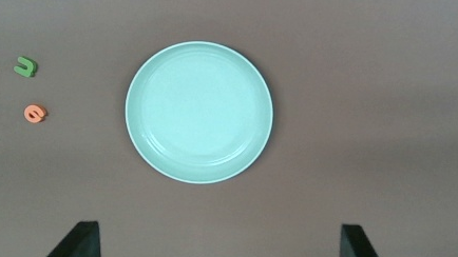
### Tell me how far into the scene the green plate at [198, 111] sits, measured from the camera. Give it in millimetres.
about 570 mm

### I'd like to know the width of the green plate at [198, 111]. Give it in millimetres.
about 200 mm

